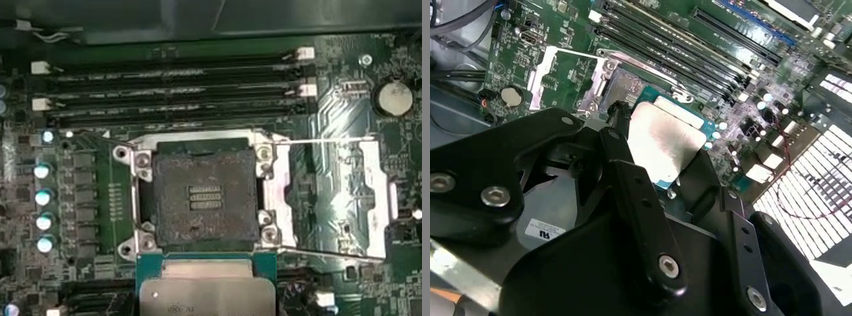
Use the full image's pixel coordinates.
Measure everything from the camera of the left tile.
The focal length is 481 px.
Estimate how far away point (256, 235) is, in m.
0.274
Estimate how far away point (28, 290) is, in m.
0.274
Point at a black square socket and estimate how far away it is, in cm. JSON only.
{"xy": [205, 198], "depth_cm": 27.5}
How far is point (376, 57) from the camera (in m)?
0.283
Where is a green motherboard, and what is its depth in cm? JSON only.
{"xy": [36, 190], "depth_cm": 27.5}
